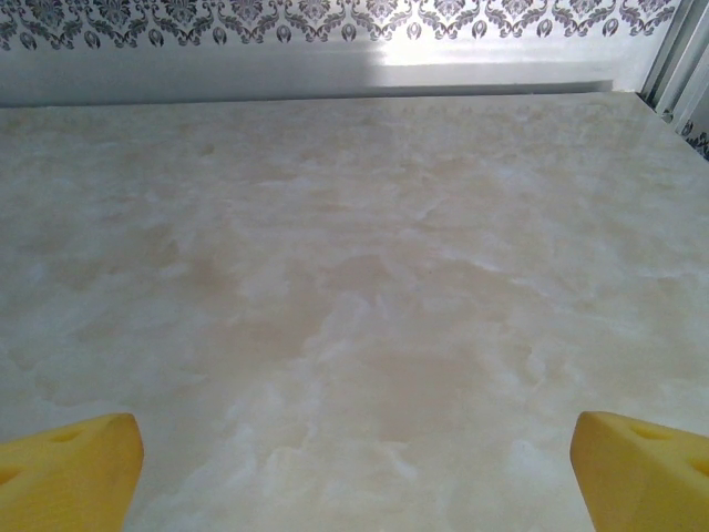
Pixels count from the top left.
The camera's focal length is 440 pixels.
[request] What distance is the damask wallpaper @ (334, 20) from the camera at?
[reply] Roughly 39.2 centimeters from the viewpoint.
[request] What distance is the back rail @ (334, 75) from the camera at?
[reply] Roughly 42.4 centimeters from the viewpoint.
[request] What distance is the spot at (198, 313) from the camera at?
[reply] Roughly 22.5 centimeters from the viewpoint.
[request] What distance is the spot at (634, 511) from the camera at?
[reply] Roughly 7.6 centimeters from the viewpoint.
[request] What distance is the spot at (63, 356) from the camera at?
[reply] Roughly 20.9 centimeters from the viewpoint.
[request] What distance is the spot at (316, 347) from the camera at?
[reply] Roughly 21.0 centimeters from the viewpoint.
